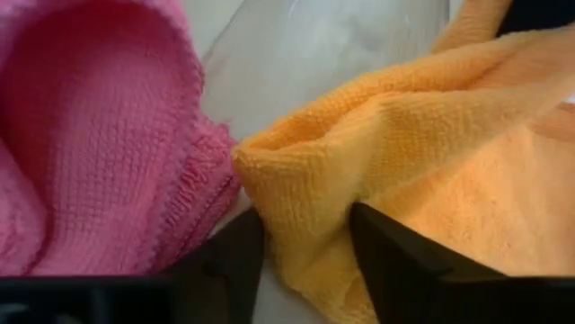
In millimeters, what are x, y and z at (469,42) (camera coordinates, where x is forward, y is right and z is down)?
(109, 70, -46)

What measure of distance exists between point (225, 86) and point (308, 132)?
63mm

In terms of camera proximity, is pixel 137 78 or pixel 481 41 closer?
pixel 137 78

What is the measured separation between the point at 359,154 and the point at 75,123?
8.1 cm

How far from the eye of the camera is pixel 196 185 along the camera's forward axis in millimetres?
100

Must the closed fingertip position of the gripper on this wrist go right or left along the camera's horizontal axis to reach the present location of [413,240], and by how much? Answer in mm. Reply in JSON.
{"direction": "right", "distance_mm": 22}

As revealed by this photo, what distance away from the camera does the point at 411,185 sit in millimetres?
114

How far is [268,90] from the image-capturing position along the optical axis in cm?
14.5

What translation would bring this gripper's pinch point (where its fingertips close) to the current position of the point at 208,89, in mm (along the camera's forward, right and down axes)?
(27, -46, -53)

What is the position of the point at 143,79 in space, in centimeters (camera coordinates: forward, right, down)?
(7.9, -3.9, -2.3)

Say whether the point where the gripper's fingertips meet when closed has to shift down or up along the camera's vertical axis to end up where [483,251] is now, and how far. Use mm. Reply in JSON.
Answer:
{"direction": "down", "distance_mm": 20}

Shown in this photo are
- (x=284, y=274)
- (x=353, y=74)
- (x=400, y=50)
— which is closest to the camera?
(x=284, y=274)

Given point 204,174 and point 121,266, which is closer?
point 121,266

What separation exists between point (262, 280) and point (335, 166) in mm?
49

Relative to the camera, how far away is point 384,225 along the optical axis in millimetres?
85

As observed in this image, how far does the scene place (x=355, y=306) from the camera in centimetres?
10.1

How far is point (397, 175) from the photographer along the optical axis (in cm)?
10.3

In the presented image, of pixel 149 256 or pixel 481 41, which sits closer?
pixel 149 256

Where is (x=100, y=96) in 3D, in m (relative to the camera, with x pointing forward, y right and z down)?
(0.077, -0.049, -0.018)

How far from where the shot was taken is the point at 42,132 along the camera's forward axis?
0.075 metres

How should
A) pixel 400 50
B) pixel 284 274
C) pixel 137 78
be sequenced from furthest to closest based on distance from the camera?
1. pixel 400 50
2. pixel 284 274
3. pixel 137 78

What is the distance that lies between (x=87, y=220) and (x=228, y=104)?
7.5 centimetres

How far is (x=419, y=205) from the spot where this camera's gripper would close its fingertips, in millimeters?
47

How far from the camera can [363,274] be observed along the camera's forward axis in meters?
0.095

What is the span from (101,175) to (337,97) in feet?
0.245

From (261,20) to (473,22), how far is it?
0.110 m

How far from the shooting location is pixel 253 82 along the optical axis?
14.6 centimetres
